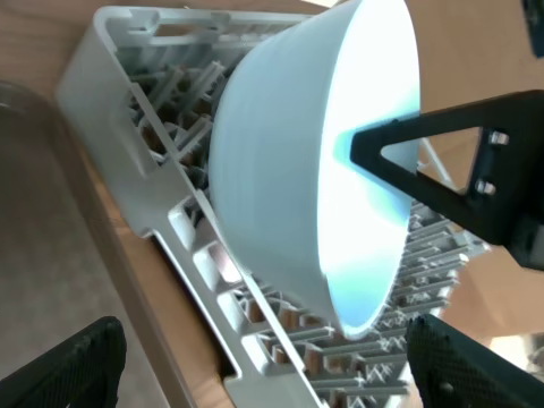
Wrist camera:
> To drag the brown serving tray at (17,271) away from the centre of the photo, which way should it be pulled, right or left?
left
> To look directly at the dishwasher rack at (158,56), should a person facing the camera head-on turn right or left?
right
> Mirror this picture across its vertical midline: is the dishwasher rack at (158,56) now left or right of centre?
right
